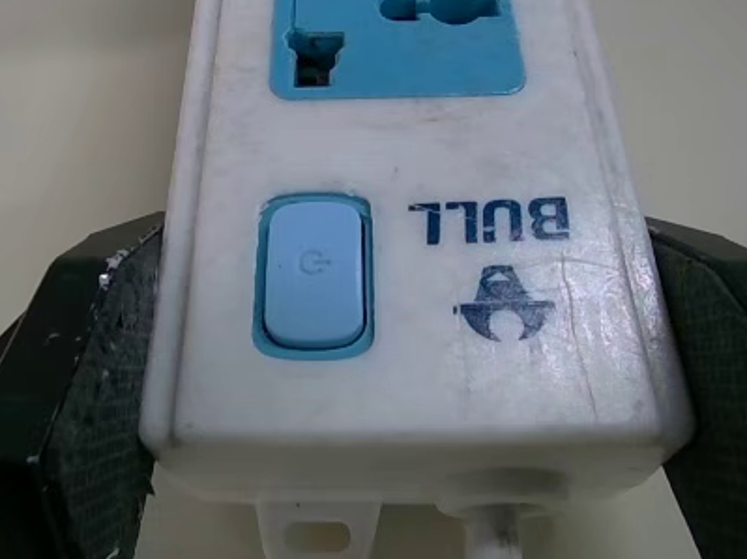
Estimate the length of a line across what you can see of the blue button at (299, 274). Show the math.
Actual size ~ 1.1 cm
Edge pixels: (264, 274), (364, 274)
Size in pixels = 364 - 264 = 100 px
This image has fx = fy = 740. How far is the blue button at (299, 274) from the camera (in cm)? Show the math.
Distance from the camera = focal length * actual size / size in pixels = 740 * 1.1 / 100 = 8.1 cm
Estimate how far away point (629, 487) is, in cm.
8.2
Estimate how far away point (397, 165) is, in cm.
8.6
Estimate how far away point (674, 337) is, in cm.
7.7
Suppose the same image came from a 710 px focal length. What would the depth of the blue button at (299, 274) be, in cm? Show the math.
Distance from the camera = focal length * actual size / size in pixels = 710 * 1.1 / 100 = 7.8 cm
